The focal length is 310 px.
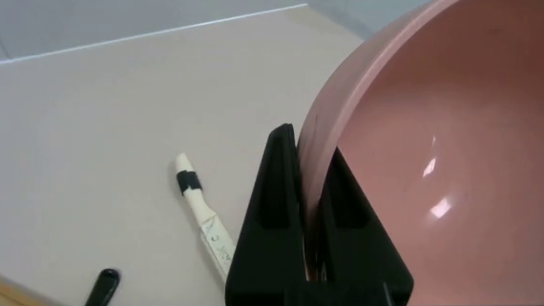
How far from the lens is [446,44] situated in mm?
119

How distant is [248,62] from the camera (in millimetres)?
590

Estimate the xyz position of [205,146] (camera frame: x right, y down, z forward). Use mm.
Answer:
(-89, -9, 420)

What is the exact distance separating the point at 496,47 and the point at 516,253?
3.70 inches

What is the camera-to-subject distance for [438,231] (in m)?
0.151

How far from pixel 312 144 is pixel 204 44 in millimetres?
575

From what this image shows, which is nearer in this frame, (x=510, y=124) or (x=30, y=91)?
(x=510, y=124)

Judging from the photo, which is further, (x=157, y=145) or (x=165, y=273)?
(x=157, y=145)

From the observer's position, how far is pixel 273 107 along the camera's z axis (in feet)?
1.652

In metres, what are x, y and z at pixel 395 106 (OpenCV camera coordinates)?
(0.055, -0.021, 0.137)

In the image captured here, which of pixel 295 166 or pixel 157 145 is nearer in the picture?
pixel 295 166

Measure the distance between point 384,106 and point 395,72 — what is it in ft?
0.051

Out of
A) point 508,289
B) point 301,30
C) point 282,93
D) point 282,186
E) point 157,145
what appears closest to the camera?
point 282,186

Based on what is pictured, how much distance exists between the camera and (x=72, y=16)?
0.488m

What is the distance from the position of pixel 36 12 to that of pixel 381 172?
0.545 meters

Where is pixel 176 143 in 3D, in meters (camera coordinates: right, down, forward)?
(-0.128, -0.013, 0.417)

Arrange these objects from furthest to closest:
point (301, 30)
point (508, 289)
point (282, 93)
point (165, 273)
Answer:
point (301, 30)
point (282, 93)
point (165, 273)
point (508, 289)

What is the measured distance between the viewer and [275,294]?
0.064 m

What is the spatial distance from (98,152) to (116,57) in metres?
0.221

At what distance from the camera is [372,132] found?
138 millimetres

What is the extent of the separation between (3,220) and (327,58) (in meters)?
0.578

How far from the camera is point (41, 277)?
0.279m

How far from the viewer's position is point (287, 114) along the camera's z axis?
494mm
